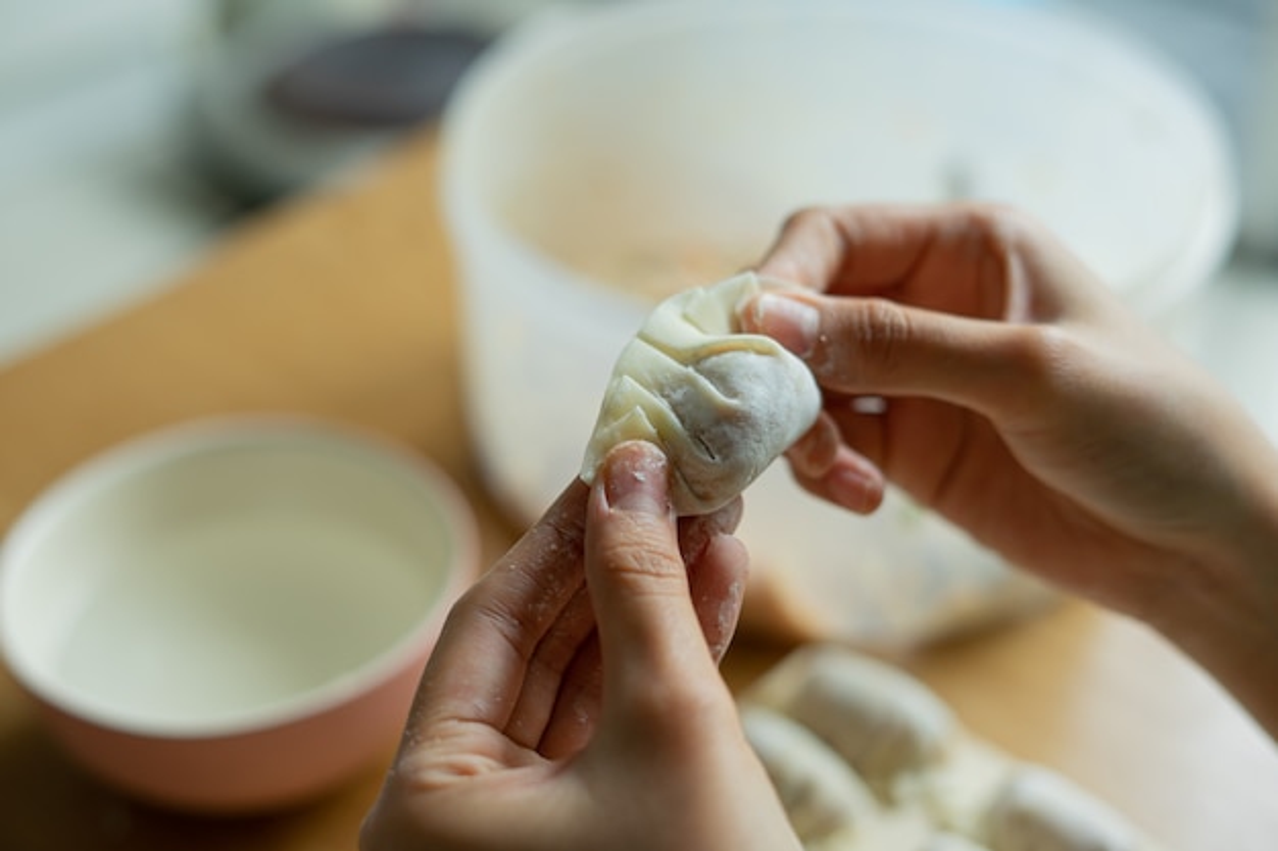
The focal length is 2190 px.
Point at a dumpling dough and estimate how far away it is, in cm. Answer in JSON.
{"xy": [705, 396], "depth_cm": 50.5}
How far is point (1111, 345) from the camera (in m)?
0.563
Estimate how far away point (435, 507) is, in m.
0.713
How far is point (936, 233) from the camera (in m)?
0.605
